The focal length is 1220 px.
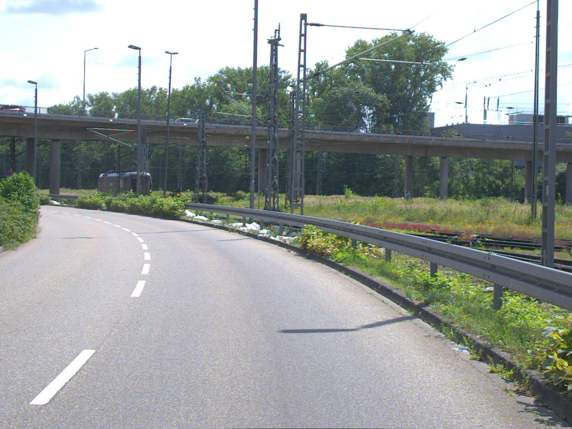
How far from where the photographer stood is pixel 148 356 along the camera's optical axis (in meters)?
11.3

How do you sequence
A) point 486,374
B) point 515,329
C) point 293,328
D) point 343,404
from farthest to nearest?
point 293,328
point 515,329
point 486,374
point 343,404

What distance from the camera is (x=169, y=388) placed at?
30.5 ft

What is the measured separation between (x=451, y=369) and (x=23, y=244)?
71.1ft

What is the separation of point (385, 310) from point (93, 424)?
7.79 meters

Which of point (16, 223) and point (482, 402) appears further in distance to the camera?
point (16, 223)

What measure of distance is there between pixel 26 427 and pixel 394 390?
291 cm

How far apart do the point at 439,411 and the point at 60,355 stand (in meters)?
4.23

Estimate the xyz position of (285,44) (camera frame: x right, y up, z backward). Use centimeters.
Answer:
(-2, 990, -7168)

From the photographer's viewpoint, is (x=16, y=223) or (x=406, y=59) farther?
(x=406, y=59)

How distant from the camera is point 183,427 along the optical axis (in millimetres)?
7953

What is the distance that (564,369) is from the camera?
28.8ft

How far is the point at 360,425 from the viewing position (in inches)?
313

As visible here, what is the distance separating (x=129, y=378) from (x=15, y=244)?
2114cm

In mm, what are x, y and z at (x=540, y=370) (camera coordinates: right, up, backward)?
(1977, -1203, -9480)

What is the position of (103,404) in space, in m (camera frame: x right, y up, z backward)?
(-1.31, -1.35, -8.78)

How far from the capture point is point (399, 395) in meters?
9.11

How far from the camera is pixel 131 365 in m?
10.7

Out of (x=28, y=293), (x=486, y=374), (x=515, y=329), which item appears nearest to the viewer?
(x=486, y=374)

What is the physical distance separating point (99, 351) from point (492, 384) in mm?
3931

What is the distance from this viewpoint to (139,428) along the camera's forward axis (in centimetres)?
790

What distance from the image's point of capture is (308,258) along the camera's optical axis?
26.0 metres

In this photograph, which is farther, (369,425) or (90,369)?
(90,369)
